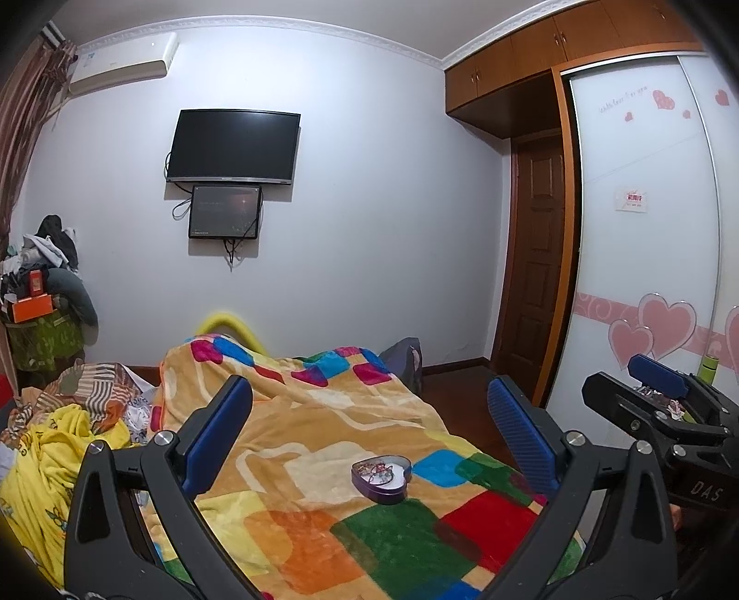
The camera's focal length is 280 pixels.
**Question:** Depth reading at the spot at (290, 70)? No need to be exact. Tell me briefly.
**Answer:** Estimated at 1.3 m.

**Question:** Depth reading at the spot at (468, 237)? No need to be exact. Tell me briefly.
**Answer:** Estimated at 2.0 m.

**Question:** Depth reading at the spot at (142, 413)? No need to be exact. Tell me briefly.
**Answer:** Estimated at 0.5 m.

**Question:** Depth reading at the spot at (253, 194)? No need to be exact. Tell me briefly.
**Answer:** Estimated at 1.3 m.

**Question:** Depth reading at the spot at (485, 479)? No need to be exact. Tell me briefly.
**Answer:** Estimated at 0.4 m.

